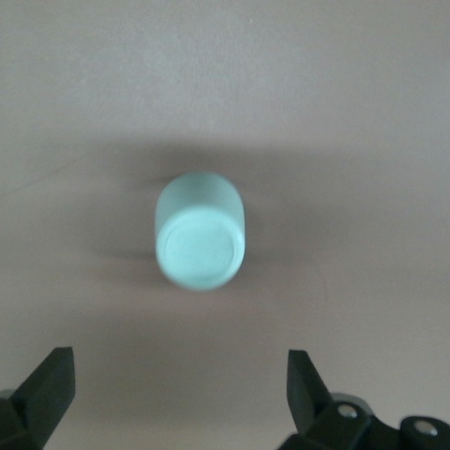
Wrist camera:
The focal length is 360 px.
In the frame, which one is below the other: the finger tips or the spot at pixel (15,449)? the spot at pixel (15,449)
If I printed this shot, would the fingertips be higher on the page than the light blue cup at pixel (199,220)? no
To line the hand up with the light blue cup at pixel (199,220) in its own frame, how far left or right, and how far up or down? right: 0.6 centimeters, then up: 5.5 centimeters
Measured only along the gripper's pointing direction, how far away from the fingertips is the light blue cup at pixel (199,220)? 7.1 centimeters
